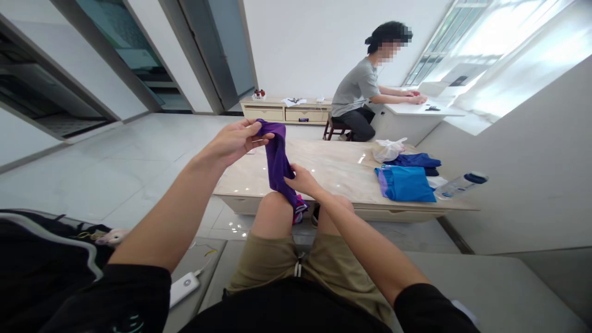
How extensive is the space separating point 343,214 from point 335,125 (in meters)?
1.44

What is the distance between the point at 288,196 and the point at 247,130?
317 mm

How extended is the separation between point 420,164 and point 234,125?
3.418 feet

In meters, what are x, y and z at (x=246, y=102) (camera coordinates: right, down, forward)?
(-0.702, -1.277, 2.131)

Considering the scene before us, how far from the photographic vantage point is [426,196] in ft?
2.31

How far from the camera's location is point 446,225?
104.8 centimetres

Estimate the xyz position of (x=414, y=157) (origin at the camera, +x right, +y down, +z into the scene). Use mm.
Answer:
(775, -81, 924)

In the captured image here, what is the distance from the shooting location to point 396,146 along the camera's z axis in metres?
0.91

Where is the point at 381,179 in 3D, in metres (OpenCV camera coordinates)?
(0.496, 0.093, 0.814)

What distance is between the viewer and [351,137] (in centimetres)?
166.5

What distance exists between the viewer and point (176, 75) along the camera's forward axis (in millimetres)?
2126

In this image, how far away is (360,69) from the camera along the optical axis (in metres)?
1.16

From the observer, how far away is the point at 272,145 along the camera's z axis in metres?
0.38

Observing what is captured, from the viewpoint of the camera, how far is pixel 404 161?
897 millimetres

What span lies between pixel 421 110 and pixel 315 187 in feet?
4.23

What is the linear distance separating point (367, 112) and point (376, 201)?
48.89 inches

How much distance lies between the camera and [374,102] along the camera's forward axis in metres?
1.20

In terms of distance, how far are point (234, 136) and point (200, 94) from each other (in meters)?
3.00
